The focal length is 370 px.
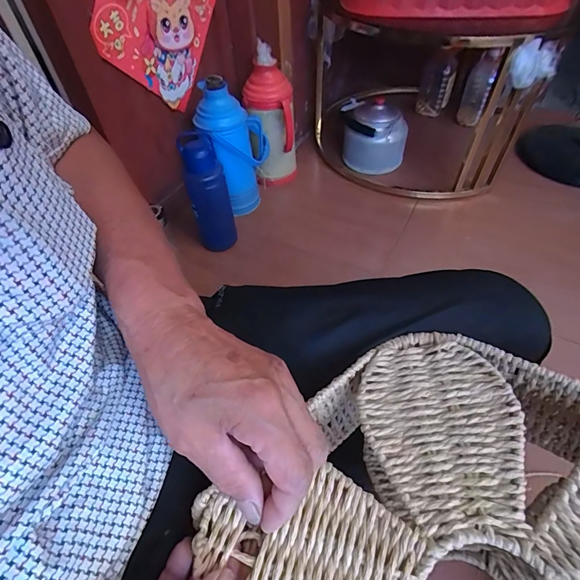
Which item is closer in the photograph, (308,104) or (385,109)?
(385,109)

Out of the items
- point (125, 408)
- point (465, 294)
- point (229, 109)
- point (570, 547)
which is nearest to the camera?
point (570, 547)

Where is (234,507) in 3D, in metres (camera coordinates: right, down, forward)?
(-0.039, 0.151, 0.254)

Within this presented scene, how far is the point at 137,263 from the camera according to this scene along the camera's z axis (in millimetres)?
262

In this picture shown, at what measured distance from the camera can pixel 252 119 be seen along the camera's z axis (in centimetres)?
98.9

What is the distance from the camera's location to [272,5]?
3.178 feet

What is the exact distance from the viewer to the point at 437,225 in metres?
1.198

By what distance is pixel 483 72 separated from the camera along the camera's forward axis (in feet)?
4.515

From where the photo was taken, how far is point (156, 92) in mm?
933

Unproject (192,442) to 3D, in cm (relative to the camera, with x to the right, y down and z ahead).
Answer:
(-5.8, 9.0, 21.7)

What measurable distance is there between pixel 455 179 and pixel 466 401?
1.212 metres

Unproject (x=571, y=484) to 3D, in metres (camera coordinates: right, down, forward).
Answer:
(0.174, 0.121, 0.228)

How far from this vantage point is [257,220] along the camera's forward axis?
45.68 inches

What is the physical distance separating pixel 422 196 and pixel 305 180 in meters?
0.400

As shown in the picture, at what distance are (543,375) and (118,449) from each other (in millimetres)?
311

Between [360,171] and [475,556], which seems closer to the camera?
[475,556]

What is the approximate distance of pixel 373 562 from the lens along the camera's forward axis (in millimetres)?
222

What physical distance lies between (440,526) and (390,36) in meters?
1.014

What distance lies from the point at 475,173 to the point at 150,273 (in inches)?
55.91

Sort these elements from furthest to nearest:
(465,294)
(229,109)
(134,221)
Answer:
(229,109), (465,294), (134,221)

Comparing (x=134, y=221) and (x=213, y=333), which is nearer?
(x=213, y=333)

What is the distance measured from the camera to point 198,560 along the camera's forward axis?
0.780 feet

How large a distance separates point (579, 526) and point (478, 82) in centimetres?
163.0
